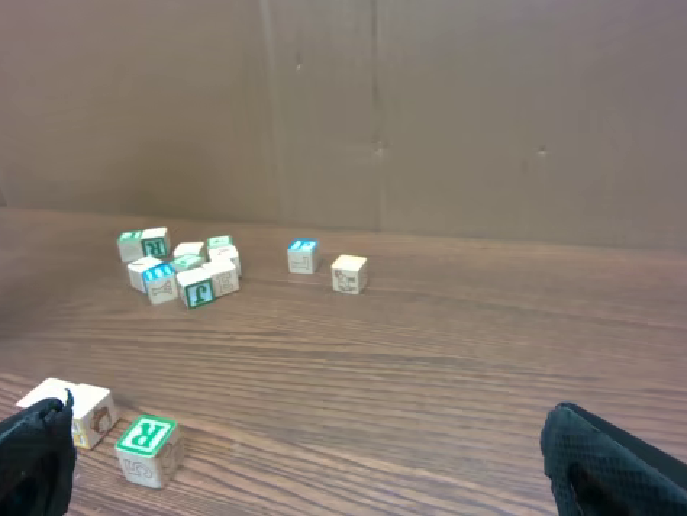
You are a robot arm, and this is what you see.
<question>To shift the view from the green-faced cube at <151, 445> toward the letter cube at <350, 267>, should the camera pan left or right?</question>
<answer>right</answer>
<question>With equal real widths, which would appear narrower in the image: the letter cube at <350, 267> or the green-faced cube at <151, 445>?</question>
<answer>the letter cube</answer>
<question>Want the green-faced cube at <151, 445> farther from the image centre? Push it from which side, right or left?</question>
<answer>right</answer>
